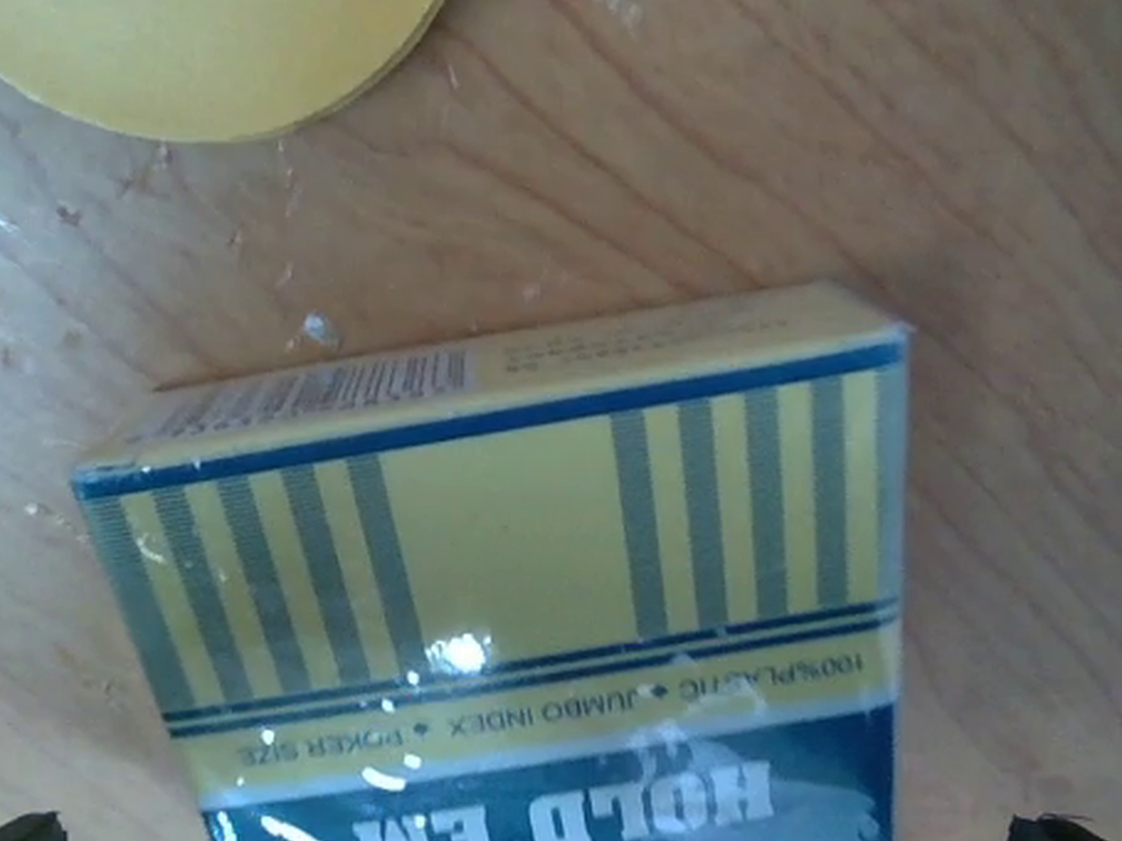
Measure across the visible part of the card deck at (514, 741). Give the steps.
Actual size ≈ 6.4 cm
Opposite edges: (197, 791), (899, 681)
Size in the image = sqrt((899 - 197)^2 + (791 - 681)^2) = 711 px
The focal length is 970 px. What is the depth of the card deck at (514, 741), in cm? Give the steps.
Distance = focal length * actual size / size in the image = 970 * 6.4 / 711 = 8.7 cm
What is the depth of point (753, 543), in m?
0.079
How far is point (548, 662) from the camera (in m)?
0.083
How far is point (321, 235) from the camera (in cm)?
8.7
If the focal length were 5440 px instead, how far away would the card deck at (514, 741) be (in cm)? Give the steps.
Distance = focal length * actual size / size in the image = 5440 * 6.4 / 711 = 49.0 cm
